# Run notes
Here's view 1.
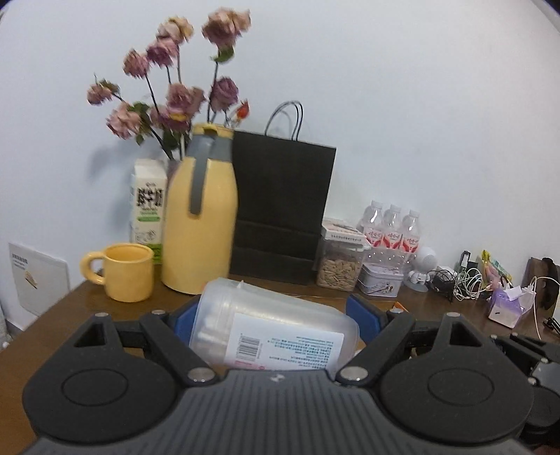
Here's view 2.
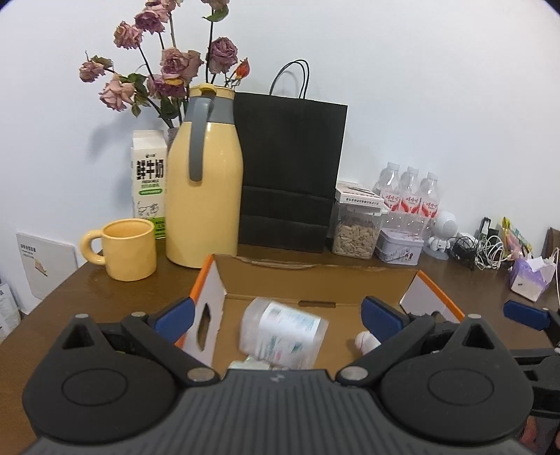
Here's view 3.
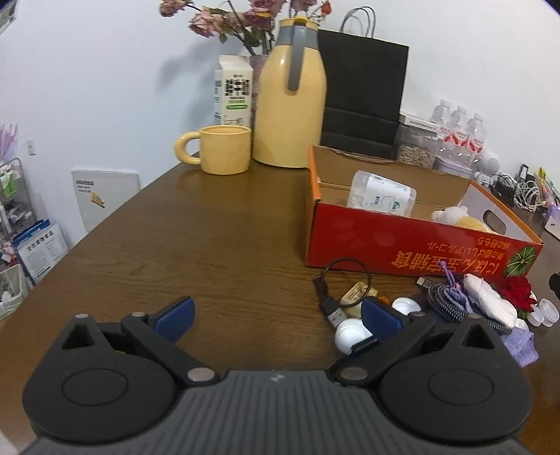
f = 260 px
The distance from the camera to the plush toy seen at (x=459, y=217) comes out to 284 mm.
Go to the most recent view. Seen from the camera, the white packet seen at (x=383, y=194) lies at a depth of 301 mm.
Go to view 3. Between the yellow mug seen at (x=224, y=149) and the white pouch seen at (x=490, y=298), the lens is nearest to the white pouch.
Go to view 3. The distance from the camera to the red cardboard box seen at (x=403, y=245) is 229 mm.
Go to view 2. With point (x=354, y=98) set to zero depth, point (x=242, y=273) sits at -207 mm.
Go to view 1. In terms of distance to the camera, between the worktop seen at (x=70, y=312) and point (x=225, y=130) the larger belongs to point (x=225, y=130).
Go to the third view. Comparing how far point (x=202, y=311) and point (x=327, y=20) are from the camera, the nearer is point (x=202, y=311).
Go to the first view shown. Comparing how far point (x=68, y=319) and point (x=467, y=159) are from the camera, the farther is point (x=467, y=159).
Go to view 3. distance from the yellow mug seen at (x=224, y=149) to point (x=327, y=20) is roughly 496 mm
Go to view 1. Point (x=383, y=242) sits 673 mm from the camera.
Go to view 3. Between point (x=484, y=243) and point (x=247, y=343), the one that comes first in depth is point (x=247, y=343).
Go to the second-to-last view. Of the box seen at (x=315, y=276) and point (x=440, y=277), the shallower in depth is the box seen at (x=315, y=276).
